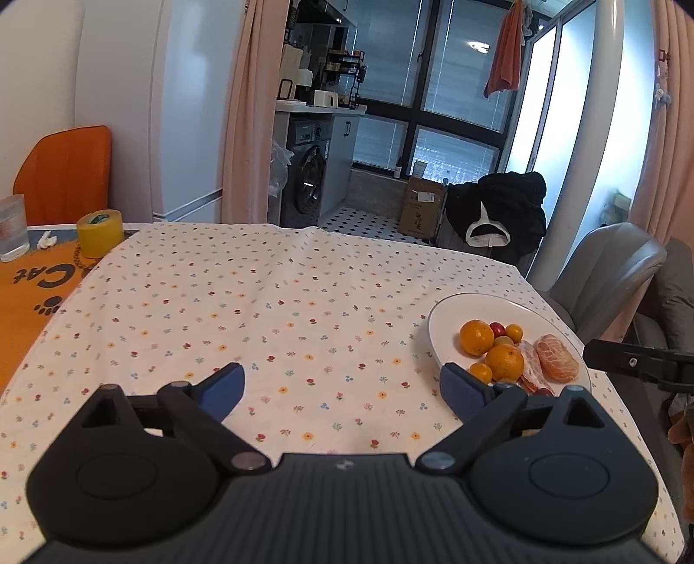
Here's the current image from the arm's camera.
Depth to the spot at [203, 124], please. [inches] 35.2
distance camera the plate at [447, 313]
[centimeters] 35.2
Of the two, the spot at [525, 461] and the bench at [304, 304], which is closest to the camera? spot at [525, 461]
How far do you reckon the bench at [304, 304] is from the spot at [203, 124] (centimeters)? 87.2
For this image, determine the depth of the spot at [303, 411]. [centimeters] 25.1
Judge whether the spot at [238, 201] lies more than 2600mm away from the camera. Nope.
